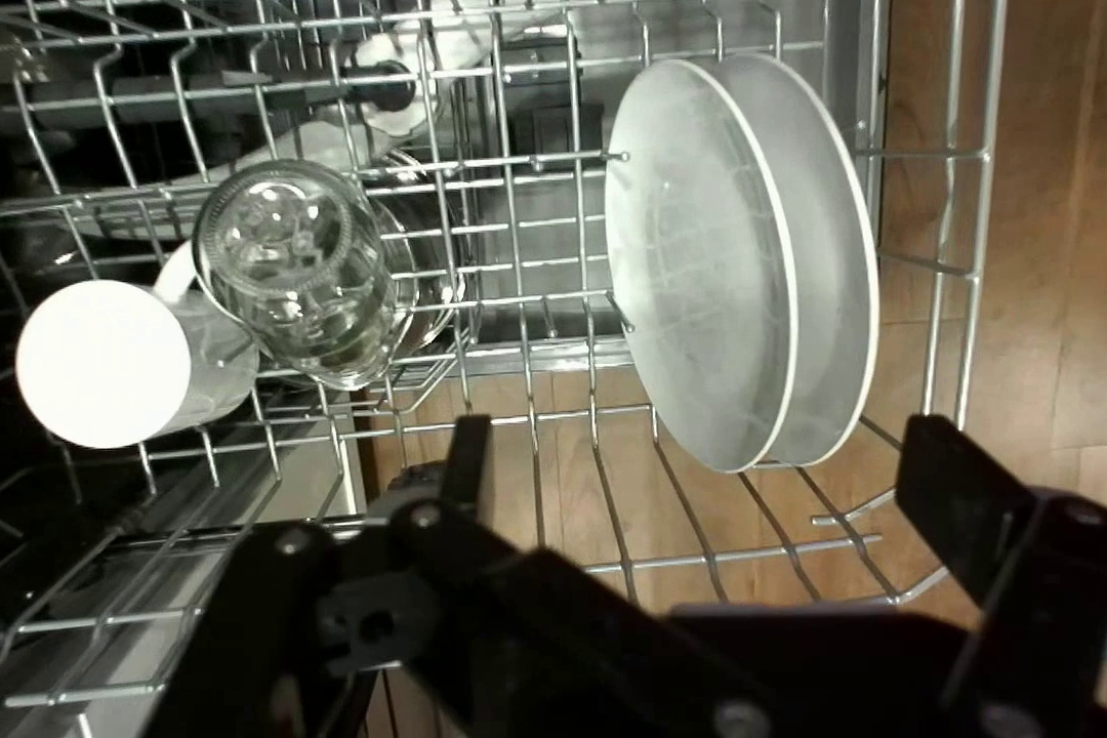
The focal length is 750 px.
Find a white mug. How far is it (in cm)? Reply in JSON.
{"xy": [138, 362], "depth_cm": 36.0}
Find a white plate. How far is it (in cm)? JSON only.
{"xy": [699, 252], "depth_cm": 36.7}
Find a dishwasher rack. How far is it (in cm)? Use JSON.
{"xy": [47, 680], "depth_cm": 33.0}
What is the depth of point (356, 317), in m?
0.350
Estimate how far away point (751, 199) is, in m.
0.304
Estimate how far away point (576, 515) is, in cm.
119.8
